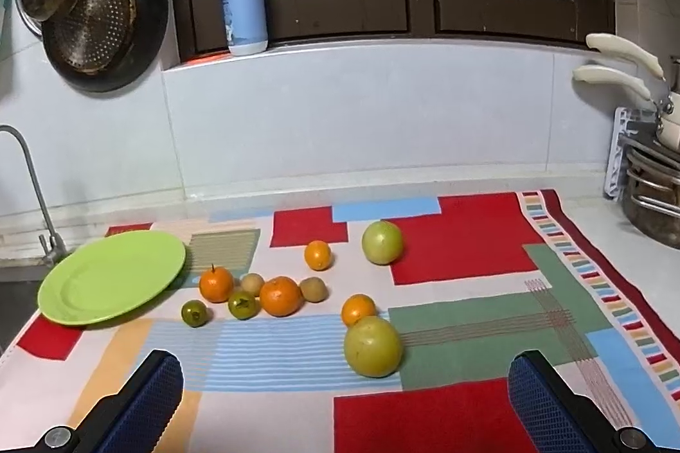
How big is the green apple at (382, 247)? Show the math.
Actual span ≈ 5.1 cm
Endpoints: (382, 220), (382, 265)
Apparent span = 265 - 220 = 45 px
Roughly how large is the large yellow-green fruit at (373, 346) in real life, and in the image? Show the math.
Actual span ≈ 5.0 cm
Endpoints: (373, 315), (373, 377)
Apparent span = 377 - 315 = 62 px
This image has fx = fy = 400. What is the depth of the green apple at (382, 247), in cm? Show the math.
Distance = focal length * actual span / apparent span = 400 * 5.1 / 45 = 45.3 cm
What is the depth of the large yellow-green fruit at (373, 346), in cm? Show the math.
Distance = focal length * actual span / apparent span = 400 * 5.0 / 62 = 32.3 cm
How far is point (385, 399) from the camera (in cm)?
29.4
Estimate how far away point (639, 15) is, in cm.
45.6
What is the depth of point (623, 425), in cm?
23.0
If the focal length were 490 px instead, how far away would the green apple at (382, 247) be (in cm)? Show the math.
Distance = focal length * actual span / apparent span = 490 * 5.1 / 45 = 55.5 cm
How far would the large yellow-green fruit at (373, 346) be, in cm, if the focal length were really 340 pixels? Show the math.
Distance = focal length * actual span / apparent span = 340 * 5.0 / 62 = 27.4 cm
